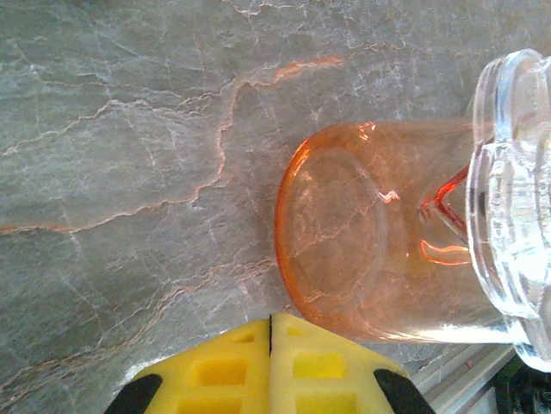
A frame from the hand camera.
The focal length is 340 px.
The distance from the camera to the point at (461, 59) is 29.1cm.
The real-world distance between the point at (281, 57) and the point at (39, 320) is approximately 14.3cm.
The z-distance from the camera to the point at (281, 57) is 16.2cm.
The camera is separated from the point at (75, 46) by 10.7cm.
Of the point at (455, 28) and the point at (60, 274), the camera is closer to the point at (60, 274).
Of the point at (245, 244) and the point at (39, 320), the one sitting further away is the point at (245, 244).
